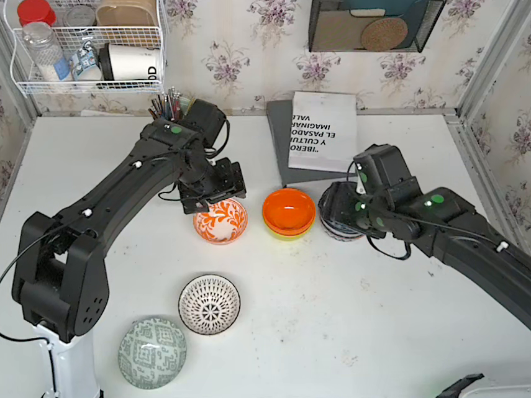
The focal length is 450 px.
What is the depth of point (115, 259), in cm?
97.2
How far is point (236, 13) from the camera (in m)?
1.062
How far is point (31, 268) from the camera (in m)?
0.502
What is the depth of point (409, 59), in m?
1.163
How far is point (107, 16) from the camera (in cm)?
91.3
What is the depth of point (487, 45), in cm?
111.1
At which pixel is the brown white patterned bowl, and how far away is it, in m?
(209, 304), 0.877 m
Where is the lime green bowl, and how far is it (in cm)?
(282, 238), 97.7 cm
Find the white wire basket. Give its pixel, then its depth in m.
(71, 37), 0.955 m
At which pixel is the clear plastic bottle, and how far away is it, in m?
(42, 45), 0.868 m
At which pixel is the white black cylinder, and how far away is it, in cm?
(117, 62), 93.8 cm
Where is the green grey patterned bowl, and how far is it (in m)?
(153, 349), 0.829 m
